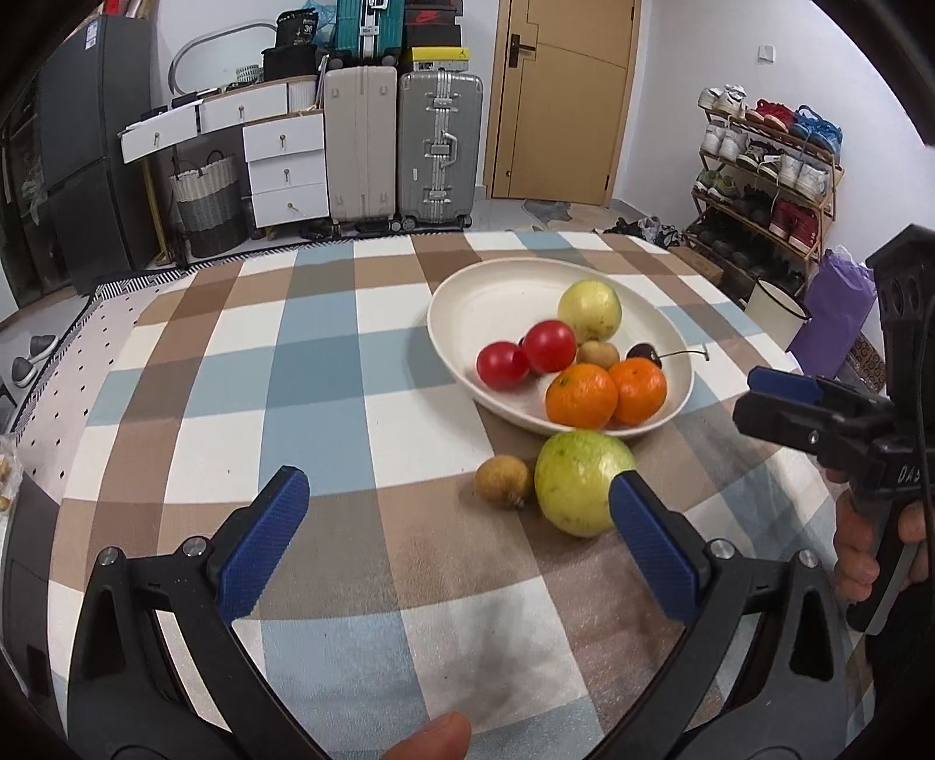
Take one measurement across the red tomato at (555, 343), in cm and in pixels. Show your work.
Actual span ≈ 3.6 cm
Opposite edges: (527, 358), (574, 335)
Apparent span = √((574 − 527)² + (358 − 335)²) = 52 px
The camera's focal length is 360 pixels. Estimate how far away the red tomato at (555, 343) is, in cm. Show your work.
Distance = focal length × actual span / apparent span = 360 × 3.6 / 52 = 24.9 cm
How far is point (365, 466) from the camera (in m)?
0.217
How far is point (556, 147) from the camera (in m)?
2.192
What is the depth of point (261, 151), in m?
1.391
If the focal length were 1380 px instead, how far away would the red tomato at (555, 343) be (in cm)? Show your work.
Distance = focal length × actual span / apparent span = 1380 × 3.6 / 52 = 95.5 cm
